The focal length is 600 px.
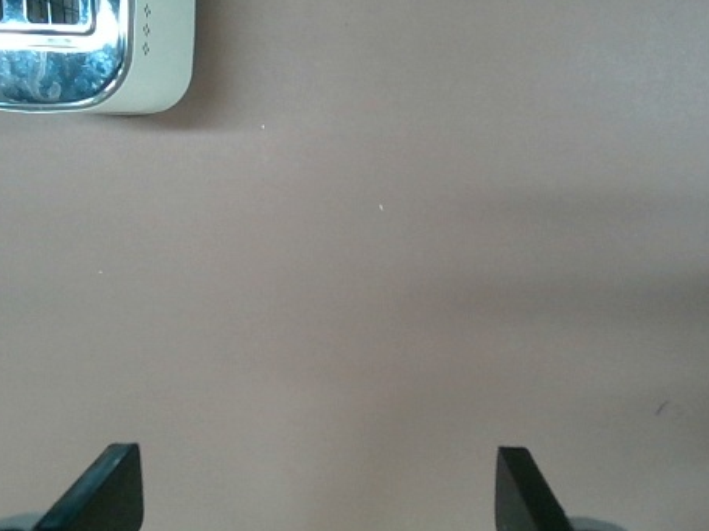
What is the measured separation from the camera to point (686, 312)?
61.8 cm

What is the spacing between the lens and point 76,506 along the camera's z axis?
122 millimetres

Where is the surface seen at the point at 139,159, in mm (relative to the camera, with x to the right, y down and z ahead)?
(-213, -106, 593)

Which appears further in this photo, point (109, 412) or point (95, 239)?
point (109, 412)

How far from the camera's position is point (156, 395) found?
2.134ft

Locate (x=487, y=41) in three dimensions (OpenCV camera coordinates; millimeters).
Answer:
(125, -211, 561)

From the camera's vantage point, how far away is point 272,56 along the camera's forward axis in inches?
22.37

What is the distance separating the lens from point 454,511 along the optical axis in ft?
2.218

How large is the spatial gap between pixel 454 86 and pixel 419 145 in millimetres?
65

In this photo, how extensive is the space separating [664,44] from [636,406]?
14.54 inches

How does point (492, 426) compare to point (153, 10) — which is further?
point (492, 426)

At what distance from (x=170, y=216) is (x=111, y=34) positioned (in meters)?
0.229

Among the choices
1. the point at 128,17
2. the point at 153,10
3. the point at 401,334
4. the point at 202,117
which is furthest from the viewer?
the point at 401,334

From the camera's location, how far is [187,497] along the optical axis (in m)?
0.679

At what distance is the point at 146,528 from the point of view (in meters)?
0.689

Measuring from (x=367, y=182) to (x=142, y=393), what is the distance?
332 millimetres

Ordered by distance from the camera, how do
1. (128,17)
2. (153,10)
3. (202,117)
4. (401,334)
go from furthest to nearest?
1. (401,334)
2. (202,117)
3. (153,10)
4. (128,17)

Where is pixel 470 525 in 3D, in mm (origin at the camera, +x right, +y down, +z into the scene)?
(131, 293, 680)

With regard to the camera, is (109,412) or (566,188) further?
(109,412)

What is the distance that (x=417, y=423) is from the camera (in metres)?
0.653

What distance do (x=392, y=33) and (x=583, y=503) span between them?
0.543 metres

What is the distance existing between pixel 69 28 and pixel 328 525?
21.99 inches

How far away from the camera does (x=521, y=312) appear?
0.622 m
